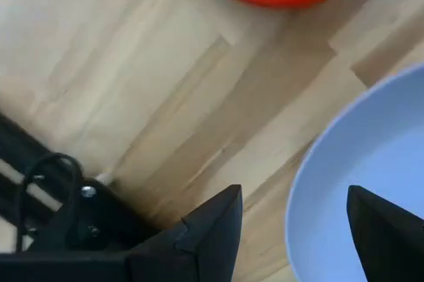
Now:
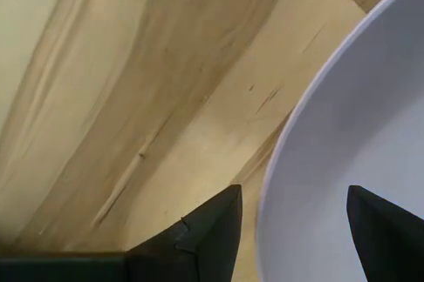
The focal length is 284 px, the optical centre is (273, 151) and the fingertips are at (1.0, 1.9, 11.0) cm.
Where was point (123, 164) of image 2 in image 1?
[210, 154]
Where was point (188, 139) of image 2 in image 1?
[251, 145]
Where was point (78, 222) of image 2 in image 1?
[174, 186]
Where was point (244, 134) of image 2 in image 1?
[285, 147]
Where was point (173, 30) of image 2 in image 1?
[256, 84]
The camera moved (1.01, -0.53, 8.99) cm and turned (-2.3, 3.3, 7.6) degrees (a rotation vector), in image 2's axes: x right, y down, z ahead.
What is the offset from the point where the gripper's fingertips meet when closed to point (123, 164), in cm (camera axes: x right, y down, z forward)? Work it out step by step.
Match in image 1: (210, 154)
Lens distortion: small
With the camera's turn undone = (210, 154) rotated by (2.3, -3.3, -7.6) degrees = (193, 152)
Disparity in x = 193 - 123 = 70 px
Pixels from centre = 193 - 273 = -80 px
Depth = (focal length * move right - pixels from centre * move ahead) / disparity = (284 * 1.01 - (-80) * 8.99) / 70 = (286.84 - (-719.2)) / 70 = 1006.04 / 70 = 14.4 cm
Right of the camera = (x - centre x) * depth / focal length = (123 - 273) * 14.4 / 284 = -7.6 cm
Down from the camera = (y - centre y) * depth / focal length = (164 - 151) * 14.4 / 284 = 0.7 cm
Offset = (right, down, depth) - fingertips = (-7.6, 0.7, 14.4) - (1.0, 1.9, 11.0) = (-8.6, -1.2, 3.4) cm
Between the fingers? no
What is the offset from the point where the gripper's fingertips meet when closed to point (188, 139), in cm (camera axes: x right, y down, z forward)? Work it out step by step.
Match in image 1: (251, 145)
Lens distortion: small
With the camera's turn undone = (251, 145) rotated by (2.3, -3.3, -7.6) degrees = (233, 138)
Disparity in x = 233 - 188 = 45 px
Pixels from centre = 233 - 273 = -40 px
Depth = (focal length * move right - pixels from centre * move ahead) / disparity = (284 * 1.01 - (-40) * 8.99) / 45 = (286.84 - (-359.6)) / 45 = 646.44 / 45 = 14.4 cm
Right of the camera = (x - centre x) * depth / focal length = (188 - 273) * 14.4 / 284 = -4.3 cm
Down from the camera = (y - centre y) * depth / focal length = (139 - 151) * 14.4 / 284 = -0.6 cm
Offset = (right, down, depth) - fingertips = (-4.3, -0.6, 14.4) - (1.0, 1.9, 11.0) = (-5.3, -2.5, 3.4) cm
Between the fingers? no
